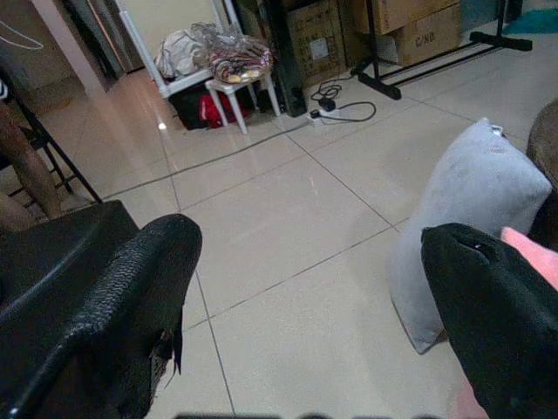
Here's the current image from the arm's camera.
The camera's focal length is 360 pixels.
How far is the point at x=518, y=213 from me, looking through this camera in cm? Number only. 54.6
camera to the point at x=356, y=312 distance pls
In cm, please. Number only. 86.3
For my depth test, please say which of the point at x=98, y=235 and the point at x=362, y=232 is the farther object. point at x=362, y=232
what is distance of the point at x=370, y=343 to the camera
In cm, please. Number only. 79.5
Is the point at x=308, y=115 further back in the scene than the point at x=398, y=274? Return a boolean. True
